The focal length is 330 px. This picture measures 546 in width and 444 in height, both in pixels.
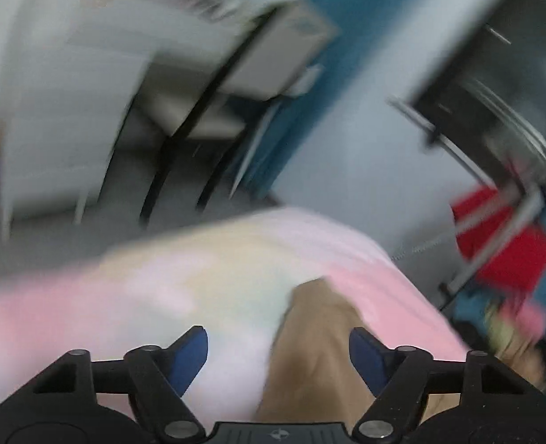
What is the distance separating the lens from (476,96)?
1.241m

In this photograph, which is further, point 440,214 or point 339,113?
point 339,113

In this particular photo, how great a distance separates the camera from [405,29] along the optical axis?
126.2cm

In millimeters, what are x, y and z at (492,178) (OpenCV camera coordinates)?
(955, -212, 1194)

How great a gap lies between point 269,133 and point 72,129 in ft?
3.423

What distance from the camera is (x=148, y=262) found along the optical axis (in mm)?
258

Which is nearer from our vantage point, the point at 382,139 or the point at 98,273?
the point at 98,273

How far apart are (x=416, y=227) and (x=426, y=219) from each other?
0.202ft

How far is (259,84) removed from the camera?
1.049m

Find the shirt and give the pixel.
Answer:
[317,344]

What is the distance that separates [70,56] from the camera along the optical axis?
1.952ft

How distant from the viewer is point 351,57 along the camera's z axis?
137.3cm

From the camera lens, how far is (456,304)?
104.4 cm

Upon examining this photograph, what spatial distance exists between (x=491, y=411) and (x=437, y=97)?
5.269ft

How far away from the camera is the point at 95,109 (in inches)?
30.36

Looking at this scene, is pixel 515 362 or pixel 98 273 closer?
pixel 98 273

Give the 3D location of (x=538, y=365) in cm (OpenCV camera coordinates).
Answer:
(94.4, 48.5, 79.0)

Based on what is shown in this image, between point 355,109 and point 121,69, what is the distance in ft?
3.548
